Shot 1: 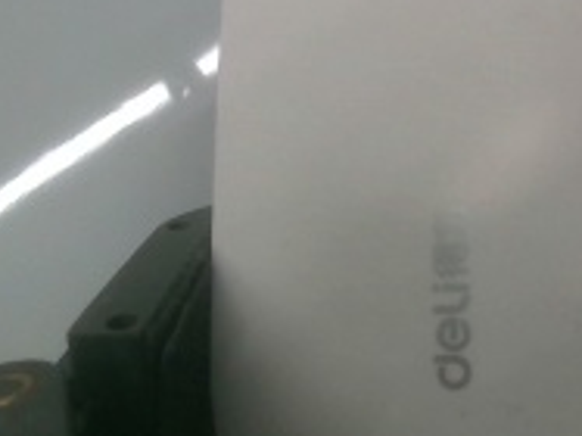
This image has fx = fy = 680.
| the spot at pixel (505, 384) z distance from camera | 8.4 centimetres |
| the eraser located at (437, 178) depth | 8.7 centimetres |
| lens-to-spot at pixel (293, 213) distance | 8.9 centimetres |
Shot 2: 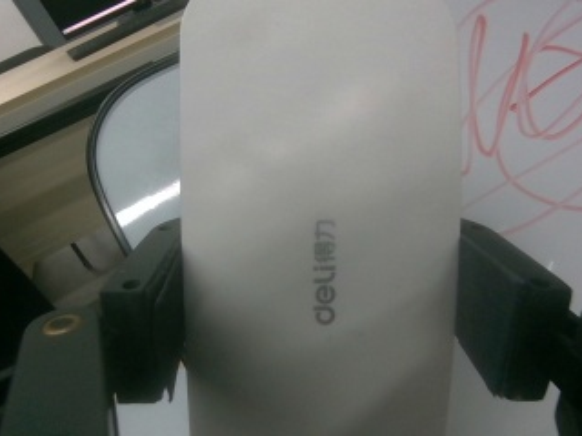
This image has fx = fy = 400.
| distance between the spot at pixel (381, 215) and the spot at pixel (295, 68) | 3.7 centimetres |
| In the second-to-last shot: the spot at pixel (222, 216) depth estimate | 9.0 centimetres |
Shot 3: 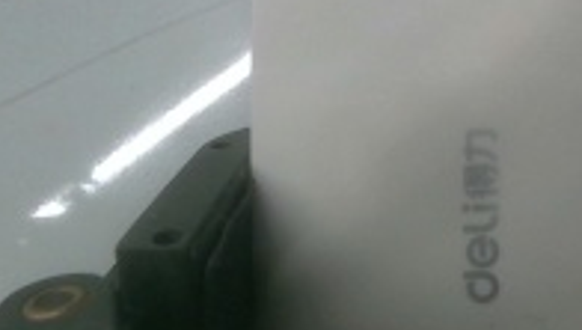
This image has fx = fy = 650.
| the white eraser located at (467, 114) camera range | 8.3 centimetres |
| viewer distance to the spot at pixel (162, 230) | 7.6 centimetres |
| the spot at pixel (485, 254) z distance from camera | 8.4 centimetres |
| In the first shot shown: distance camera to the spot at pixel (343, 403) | 8.6 centimetres |
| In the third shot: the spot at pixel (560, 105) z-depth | 8.2 centimetres |
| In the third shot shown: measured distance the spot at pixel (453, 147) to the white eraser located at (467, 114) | 0.5 centimetres |
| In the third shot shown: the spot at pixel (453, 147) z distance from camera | 8.4 centimetres |
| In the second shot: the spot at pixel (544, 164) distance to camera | 15.4 centimetres |
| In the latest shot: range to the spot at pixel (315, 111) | 8.7 centimetres |
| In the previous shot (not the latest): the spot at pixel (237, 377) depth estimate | 8.8 centimetres |
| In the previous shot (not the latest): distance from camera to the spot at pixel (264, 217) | 8.5 centimetres |
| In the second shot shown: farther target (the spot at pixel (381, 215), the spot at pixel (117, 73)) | the spot at pixel (117, 73) |
